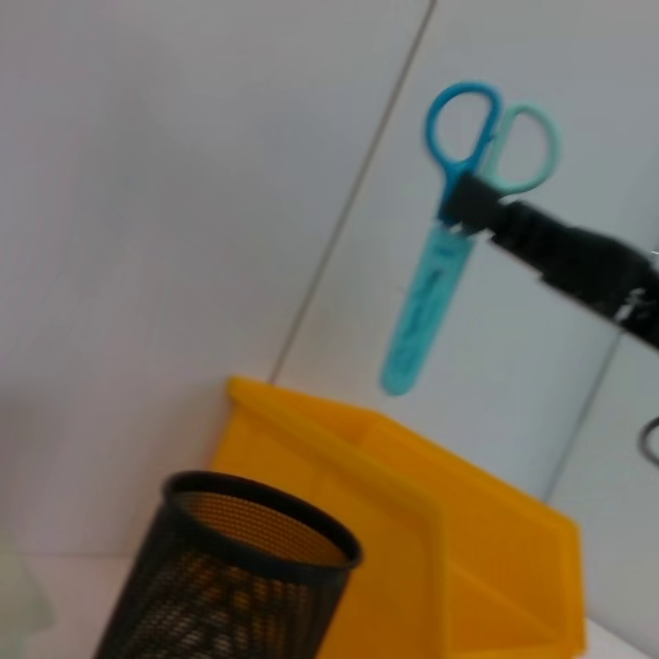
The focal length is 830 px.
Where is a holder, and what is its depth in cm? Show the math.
Pixel: (234, 578)
Edges: (137, 553), (325, 630)
Span in the image = sqrt((325 - 137)^2 + (630 - 553)^2) = 203 px
Real span: about 7.6 cm
Depth = focal length * real span / span in the image = 830 * 7.6 / 203 = 31.1 cm
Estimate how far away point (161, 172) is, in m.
0.43
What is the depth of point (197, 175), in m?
0.45
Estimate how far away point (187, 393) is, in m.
0.49
